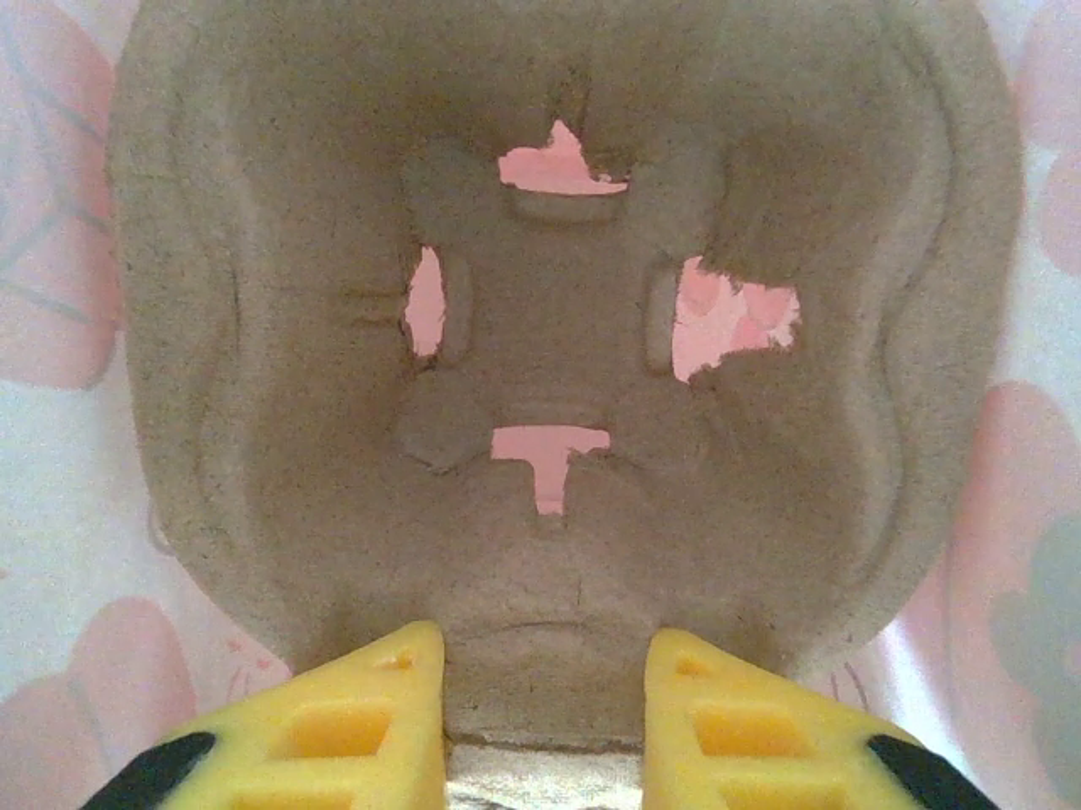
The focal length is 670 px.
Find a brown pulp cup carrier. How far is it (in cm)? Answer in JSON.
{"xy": [558, 336], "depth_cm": 11.4}
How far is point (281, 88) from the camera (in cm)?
8.2
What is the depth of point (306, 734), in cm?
7.0
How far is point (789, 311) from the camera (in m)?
0.097
